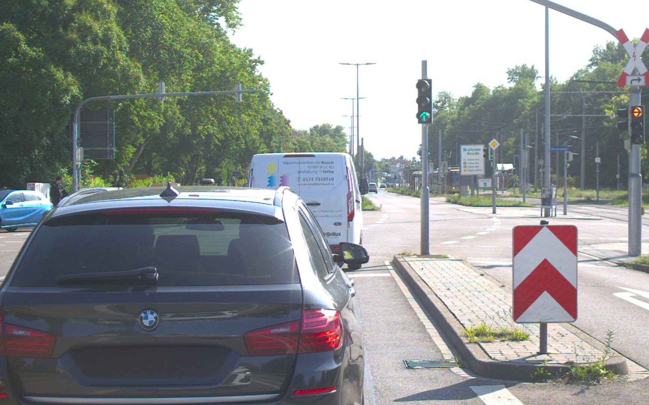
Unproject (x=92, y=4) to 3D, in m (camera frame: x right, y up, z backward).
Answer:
(-11.08, 9.40, -60.80)

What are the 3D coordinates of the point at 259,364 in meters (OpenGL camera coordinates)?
(-0.27, -0.67, -5.26)

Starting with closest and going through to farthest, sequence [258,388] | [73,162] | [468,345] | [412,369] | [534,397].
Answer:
[258,388] < [534,397] < [412,369] < [468,345] < [73,162]

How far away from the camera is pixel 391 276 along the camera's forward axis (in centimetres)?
1976

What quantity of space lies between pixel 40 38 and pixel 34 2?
5.41ft

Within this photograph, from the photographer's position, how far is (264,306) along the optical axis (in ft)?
17.3

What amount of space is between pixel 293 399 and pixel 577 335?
22.5 ft

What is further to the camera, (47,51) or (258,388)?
(47,51)

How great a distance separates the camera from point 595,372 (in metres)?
9.47

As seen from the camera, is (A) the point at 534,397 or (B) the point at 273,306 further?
(A) the point at 534,397

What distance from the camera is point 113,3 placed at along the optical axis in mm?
60168

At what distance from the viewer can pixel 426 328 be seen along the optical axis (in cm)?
1290

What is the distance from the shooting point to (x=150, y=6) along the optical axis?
2584 inches

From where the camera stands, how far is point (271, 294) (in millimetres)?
5307

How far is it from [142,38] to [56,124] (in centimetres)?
1126

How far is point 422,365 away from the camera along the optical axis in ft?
34.2

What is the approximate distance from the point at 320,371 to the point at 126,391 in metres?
0.81

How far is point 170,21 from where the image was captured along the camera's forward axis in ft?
215

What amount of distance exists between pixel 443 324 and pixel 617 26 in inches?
597

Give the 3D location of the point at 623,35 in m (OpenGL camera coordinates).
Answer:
(6.27, 3.49, -26.70)

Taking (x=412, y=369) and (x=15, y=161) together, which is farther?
(x=15, y=161)

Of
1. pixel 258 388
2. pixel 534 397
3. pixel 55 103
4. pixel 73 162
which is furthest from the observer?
pixel 73 162

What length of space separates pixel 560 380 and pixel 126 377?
4958 millimetres
